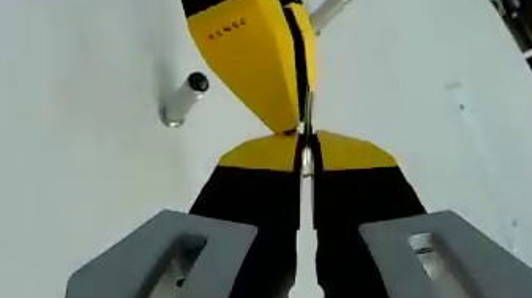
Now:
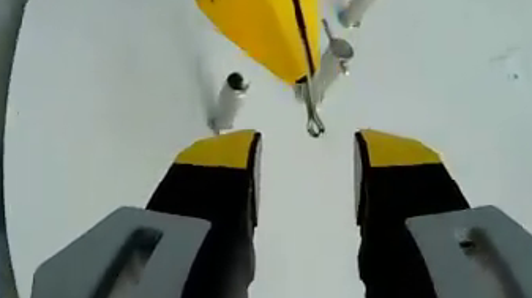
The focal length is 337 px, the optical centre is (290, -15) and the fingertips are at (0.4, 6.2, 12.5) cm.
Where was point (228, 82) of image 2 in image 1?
[188, 81]
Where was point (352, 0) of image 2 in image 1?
[318, 10]
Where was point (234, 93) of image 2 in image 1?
[193, 93]
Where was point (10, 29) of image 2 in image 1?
out of view
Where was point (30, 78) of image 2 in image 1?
out of view
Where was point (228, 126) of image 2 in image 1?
[179, 120]
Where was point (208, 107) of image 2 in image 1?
[161, 100]
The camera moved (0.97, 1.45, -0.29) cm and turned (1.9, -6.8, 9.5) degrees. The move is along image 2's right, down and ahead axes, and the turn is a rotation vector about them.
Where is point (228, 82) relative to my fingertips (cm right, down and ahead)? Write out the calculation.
In image 1: (188, 81)
Lens distortion: too large to triangulate
Estimated depth ~ 18.6 cm
Right of the camera ~ -3.6 cm
Down from the camera ~ 5.6 cm
From the fingertips = (right, down, depth) - fingertips = (-3.6, 5.6, 18.6) - (0.4, 6.2, 12.5) = (-4.0, -0.6, 6.1) cm
Between the fingers? no
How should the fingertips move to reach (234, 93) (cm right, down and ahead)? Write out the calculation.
In image 1: (193, 93)
Lens distortion: too large to triangulate
Estimated depth ~ 18.9 cm
Right of the camera ~ -3.3 cm
Down from the camera ~ 6.4 cm
From the fingertips = (right, down, depth) - fingertips = (-3.3, 6.4, 18.9) - (0.4, 6.2, 12.5) = (-3.7, 0.2, 6.4) cm
Between the fingers? no
